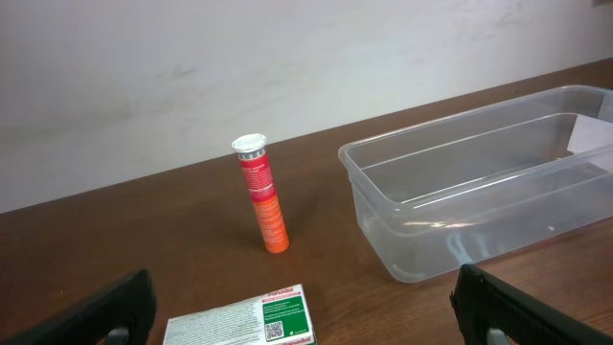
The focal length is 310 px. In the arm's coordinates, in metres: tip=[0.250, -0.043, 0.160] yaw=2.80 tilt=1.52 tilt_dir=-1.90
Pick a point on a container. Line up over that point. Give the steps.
Container: pixel (456, 202)
Where the gripper would land: below the picture
Offset right in the picture ≈ 0.103 m
Offset up in the picture ≈ 0.130 m
Picture right, in the arm's axes = (cos(yaw), sin(yaw)) = (cos(2.80), sin(2.80)) = (-0.942, 0.335)
Picture up, in the arm's axes = (-sin(yaw), cos(yaw)) = (-0.335, -0.942)
Move = offset right × picture right + offset up × picture up = 0.103 × (-0.942, 0.335) + 0.130 × (-0.335, -0.942) = (-0.141, -0.088) m
Goal = tip + move = (0.250, -0.043) + (-0.141, -0.088) = (0.109, -0.131) m
Distance to move = √((-0.141)² + (-0.088)²) = 0.166 m
Already lined up (within 0.02 m)? 0.166 ≥ 0.02, so no
